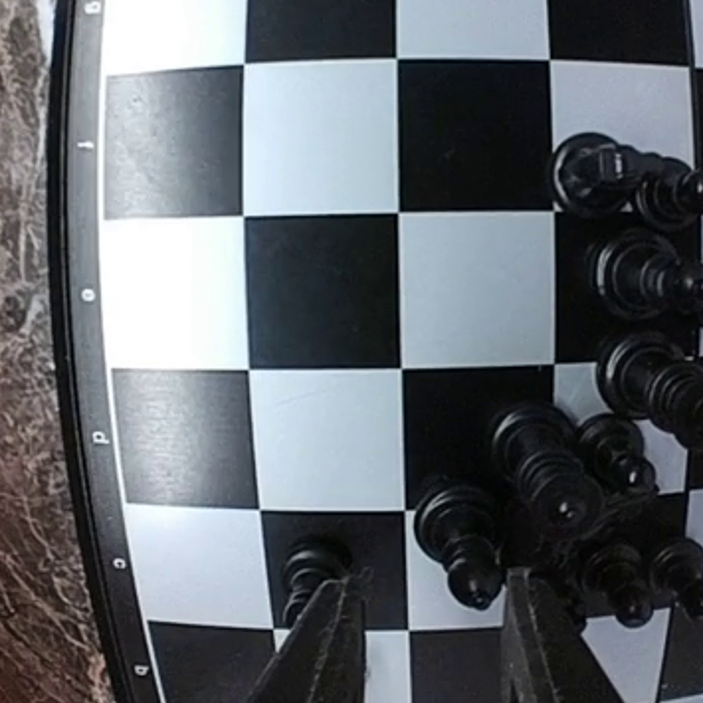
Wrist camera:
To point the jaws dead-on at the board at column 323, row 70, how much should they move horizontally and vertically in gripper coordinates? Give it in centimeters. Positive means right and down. (-2.2, -6.6)
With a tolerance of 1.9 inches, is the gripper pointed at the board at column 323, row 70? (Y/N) N.
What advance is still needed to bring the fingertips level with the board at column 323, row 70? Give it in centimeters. 7.4
